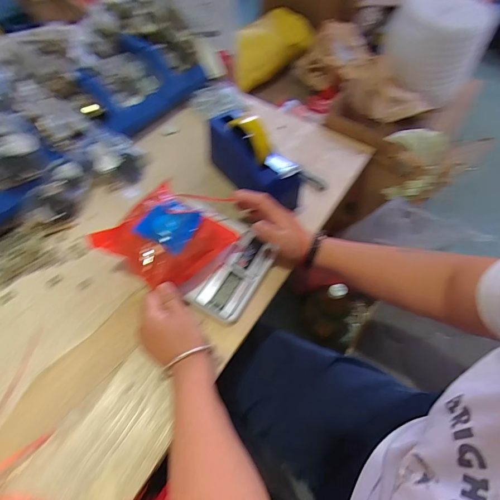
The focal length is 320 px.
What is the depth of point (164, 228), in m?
0.425
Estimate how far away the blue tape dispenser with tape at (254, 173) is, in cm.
56.4
